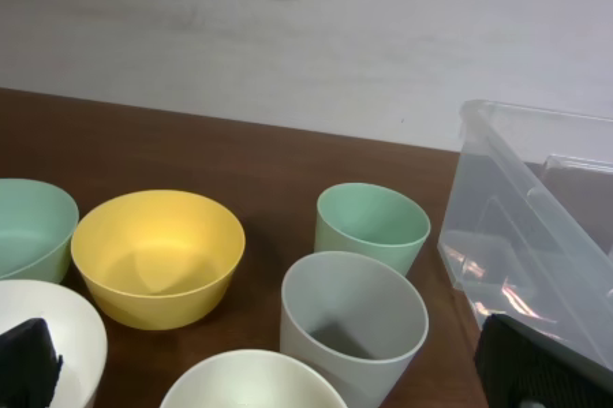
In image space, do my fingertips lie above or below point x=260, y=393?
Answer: above
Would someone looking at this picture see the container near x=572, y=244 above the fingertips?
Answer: yes
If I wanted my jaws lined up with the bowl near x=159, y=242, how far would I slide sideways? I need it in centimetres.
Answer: 9.4 cm left
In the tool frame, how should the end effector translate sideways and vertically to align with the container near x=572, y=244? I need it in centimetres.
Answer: 14.6 cm right / 4.8 cm down
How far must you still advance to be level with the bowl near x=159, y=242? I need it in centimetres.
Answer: 23.9 cm
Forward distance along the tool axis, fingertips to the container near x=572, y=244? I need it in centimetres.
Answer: 10.8 cm
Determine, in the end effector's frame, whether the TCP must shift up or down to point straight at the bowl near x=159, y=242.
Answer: down
